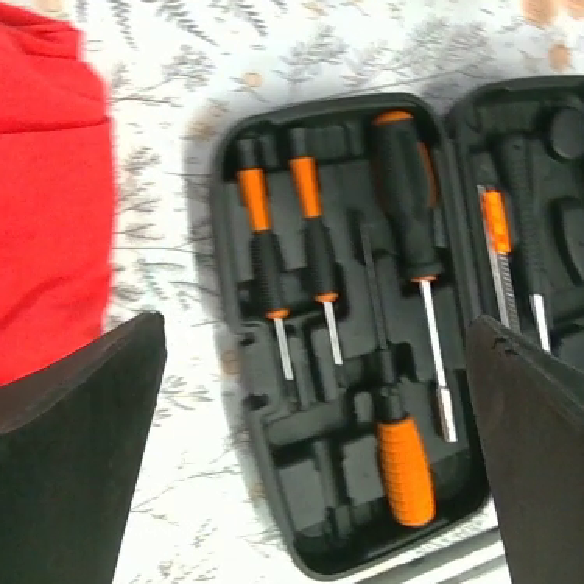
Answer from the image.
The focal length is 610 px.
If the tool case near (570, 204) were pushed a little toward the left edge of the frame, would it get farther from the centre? no
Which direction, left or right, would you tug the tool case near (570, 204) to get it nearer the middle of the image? left
